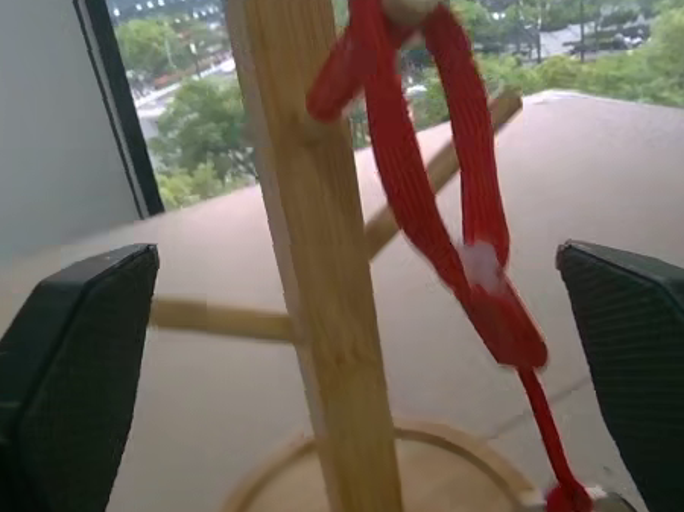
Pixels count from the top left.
The distance from the camera to the point at (140, 187) is 833 millimeters.
The distance separating the point at (140, 187) and the point at (642, 131) is roughly 622 millimeters.
Depth-wise, of the point at (347, 76) and the point at (642, 131), the nearer is the point at (347, 76).
The point at (614, 360) has a depth from the camera of 89 millimeters.
The camera depth at the point at (236, 23) is 126 millimeters.
Ranking the point at (12, 394) and the point at (330, 114) by depth, the farther comes out as the point at (330, 114).
The actual distance between the point at (12, 394) and the point at (347, 76) is close to 71 millimeters.
